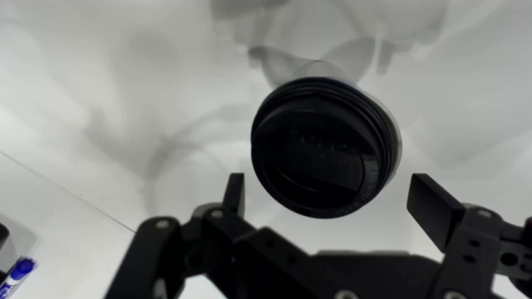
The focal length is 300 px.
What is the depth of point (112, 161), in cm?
28.8
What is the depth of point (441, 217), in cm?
13.0
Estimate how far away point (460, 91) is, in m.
0.234
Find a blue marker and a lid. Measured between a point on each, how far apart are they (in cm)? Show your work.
Blue marker: pixel (18, 271), depth ≈ 36.1 cm
Lid: pixel (316, 154), depth ≈ 15.0 cm
Gap in the image plane ≈ 34.8 cm
Depth gap = 36.1 − 15.0 = 21.1 cm
Total distance = √(gap in the image plane² + depth gap²) = √(34.8² + 21.1²) = 40.7 cm
